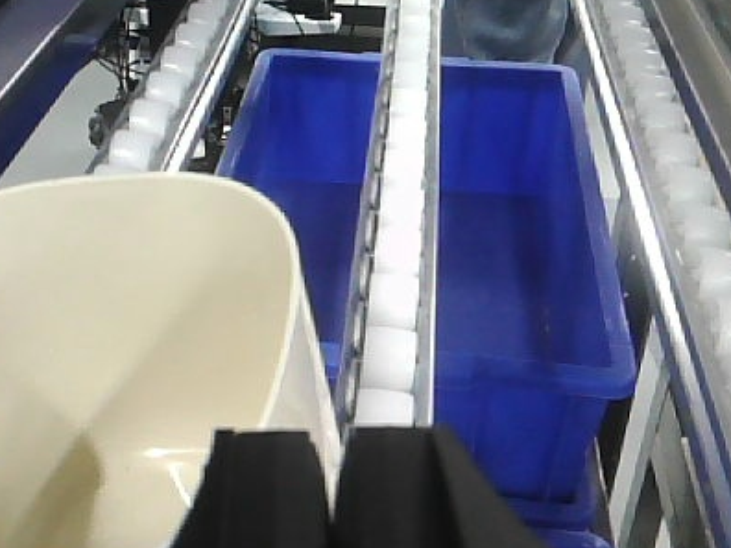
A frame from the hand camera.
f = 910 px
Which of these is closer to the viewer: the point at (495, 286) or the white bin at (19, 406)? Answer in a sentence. The white bin at (19, 406) is closer to the camera.
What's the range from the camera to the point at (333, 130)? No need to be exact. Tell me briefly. Around 1082 mm.
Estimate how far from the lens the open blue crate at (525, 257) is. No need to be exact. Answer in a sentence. I'd say 1038 mm.
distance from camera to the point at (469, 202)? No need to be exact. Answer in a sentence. The camera is 1130 mm from the point at (469, 202).
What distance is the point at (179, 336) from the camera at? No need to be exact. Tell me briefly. Close to 297 mm.
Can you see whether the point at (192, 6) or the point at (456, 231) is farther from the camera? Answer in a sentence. The point at (456, 231) is farther.
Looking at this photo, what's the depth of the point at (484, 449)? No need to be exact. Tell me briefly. Somewhere near 750 mm.
